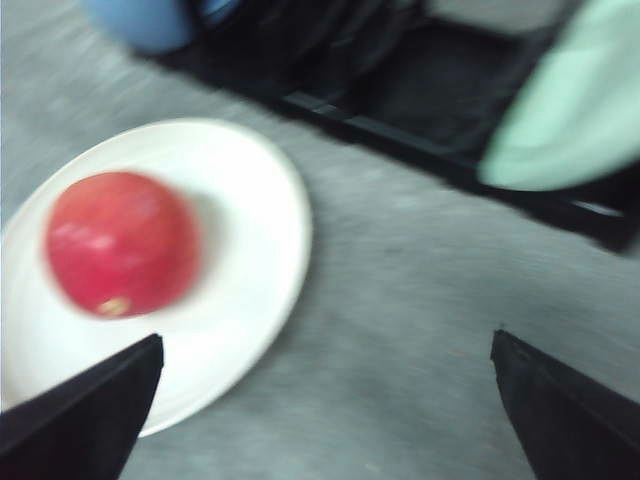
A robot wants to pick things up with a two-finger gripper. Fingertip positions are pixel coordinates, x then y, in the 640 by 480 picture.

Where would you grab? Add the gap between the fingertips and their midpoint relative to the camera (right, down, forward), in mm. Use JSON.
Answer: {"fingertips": [[48, 291], [191, 193]], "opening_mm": 88, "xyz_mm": [-110, 1, 241]}

